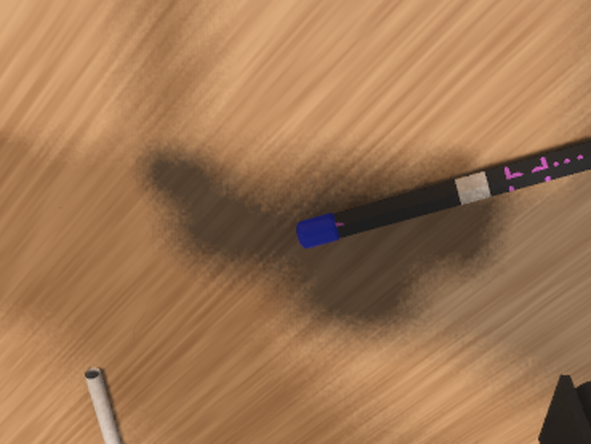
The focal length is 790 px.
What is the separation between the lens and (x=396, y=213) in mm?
226

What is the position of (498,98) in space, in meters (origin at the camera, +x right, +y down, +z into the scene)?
(0.054, -0.033, 0.214)

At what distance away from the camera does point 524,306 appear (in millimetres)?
254

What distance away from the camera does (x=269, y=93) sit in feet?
0.704

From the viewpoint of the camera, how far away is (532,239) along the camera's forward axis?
240 mm

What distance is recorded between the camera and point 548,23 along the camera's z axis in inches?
7.98

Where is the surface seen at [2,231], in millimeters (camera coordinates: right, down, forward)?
(-90, 3, 241)

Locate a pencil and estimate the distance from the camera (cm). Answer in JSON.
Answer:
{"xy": [502, 180], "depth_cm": 21.9}

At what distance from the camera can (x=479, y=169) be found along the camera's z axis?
0.226 m

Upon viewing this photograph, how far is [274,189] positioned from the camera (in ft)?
0.759

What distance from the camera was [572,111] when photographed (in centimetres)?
21.6
